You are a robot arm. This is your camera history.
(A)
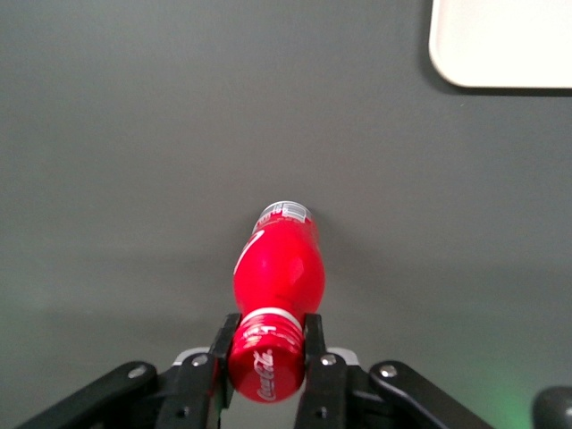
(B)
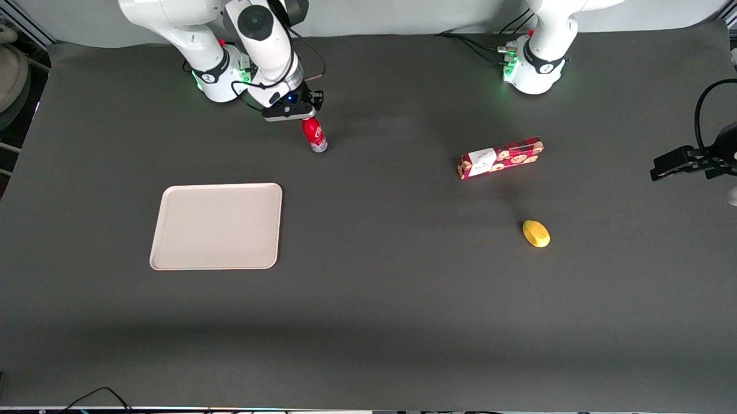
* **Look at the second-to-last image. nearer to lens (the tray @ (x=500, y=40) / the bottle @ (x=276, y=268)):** the bottle
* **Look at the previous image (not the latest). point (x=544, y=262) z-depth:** 316 mm
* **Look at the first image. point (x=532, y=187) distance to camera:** 301 mm
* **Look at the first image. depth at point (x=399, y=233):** 316 mm
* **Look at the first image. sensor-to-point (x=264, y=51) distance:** 287 mm
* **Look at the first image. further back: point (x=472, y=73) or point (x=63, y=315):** point (x=63, y=315)
